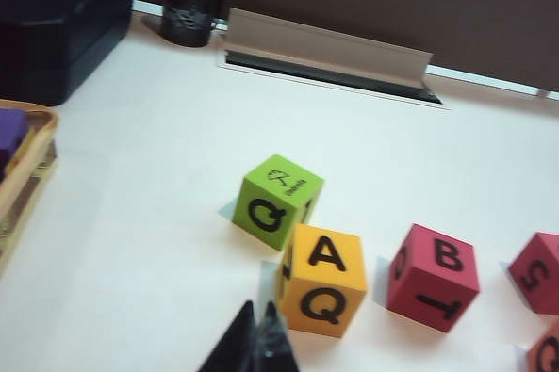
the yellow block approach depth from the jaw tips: 5.2 inches
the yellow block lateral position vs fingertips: 0.9 inches right
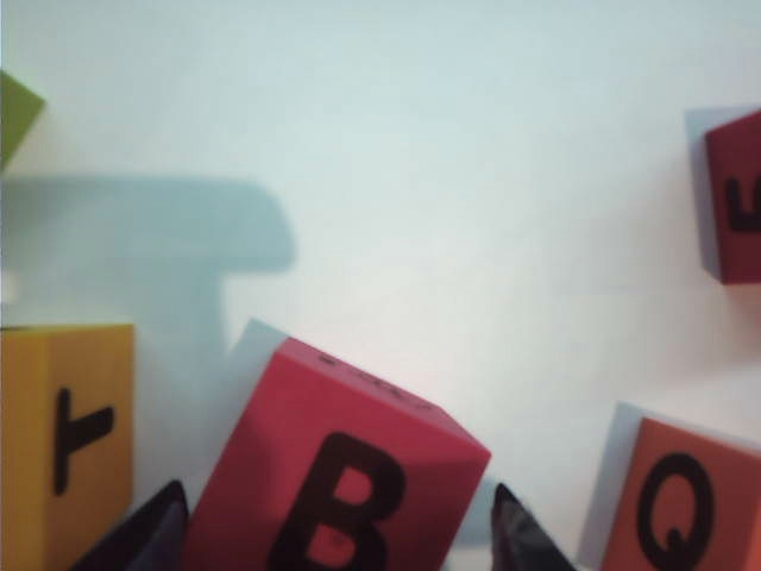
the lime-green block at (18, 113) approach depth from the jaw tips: 3.2 inches
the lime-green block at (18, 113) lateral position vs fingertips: 3.5 inches left
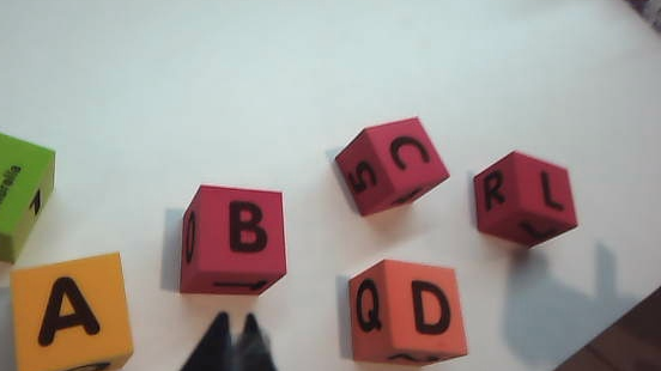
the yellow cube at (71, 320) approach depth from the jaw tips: 4.4 inches
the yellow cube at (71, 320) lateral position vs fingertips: 3.7 inches left
